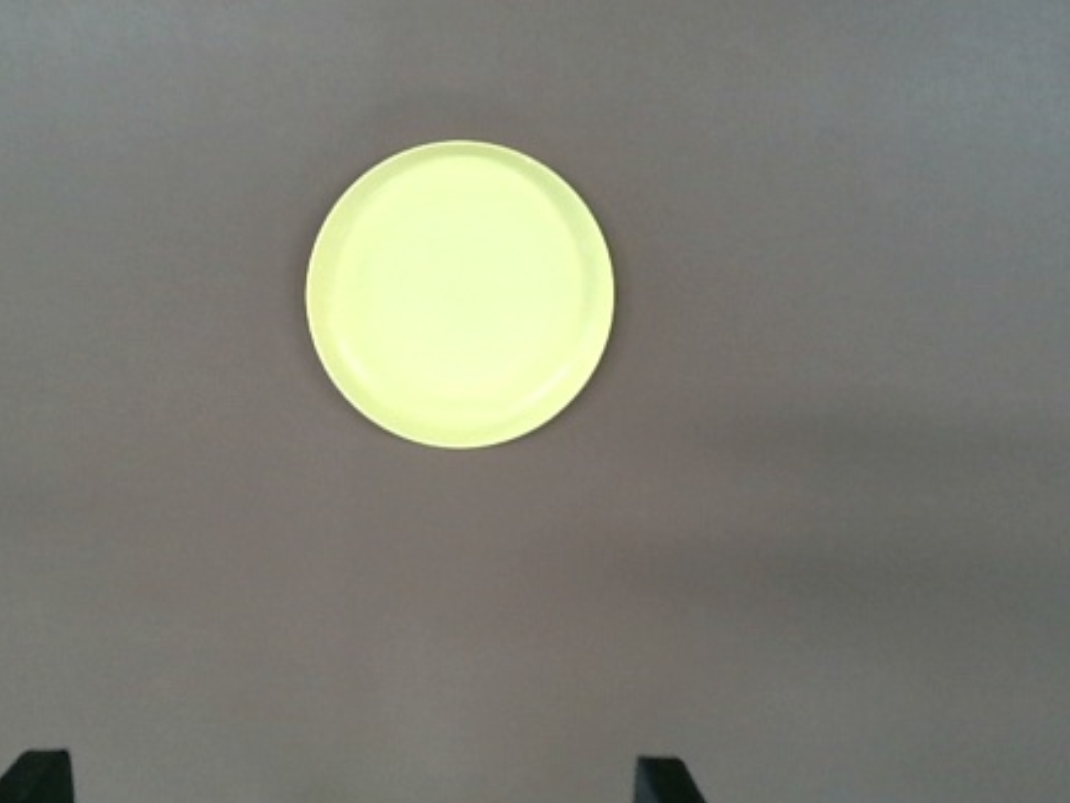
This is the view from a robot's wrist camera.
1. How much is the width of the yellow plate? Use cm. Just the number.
18.4
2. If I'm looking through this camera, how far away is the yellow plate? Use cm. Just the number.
57.8
